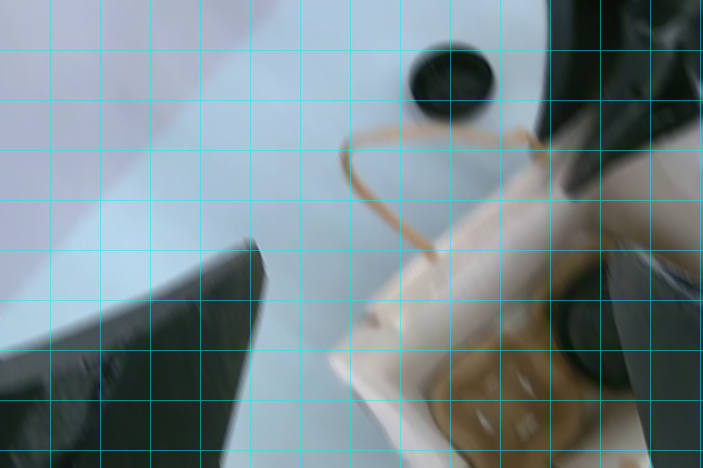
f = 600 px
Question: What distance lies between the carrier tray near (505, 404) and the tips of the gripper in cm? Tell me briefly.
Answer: Right now, the carrier tray near (505, 404) is 39.0 centimeters from the gripper tips.

